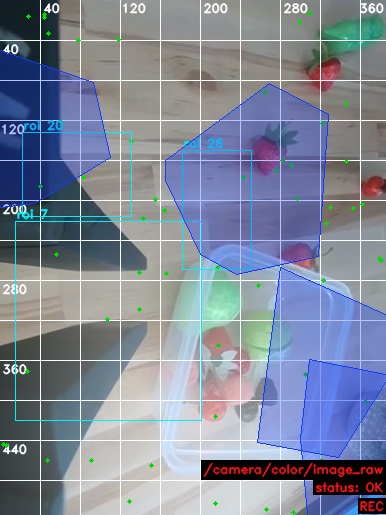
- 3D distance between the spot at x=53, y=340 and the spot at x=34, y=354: 0.01 meters.
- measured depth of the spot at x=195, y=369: 0.30 meters.
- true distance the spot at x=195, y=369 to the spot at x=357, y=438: 0.27 meters.
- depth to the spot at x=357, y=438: 0.43 meters.
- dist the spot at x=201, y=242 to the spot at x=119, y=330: 0.23 meters.
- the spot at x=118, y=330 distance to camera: 0.09 meters.
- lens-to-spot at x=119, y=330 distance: 0.09 meters.
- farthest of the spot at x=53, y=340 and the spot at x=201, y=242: The spot at x=201, y=242.
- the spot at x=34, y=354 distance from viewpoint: 0.08 meters.
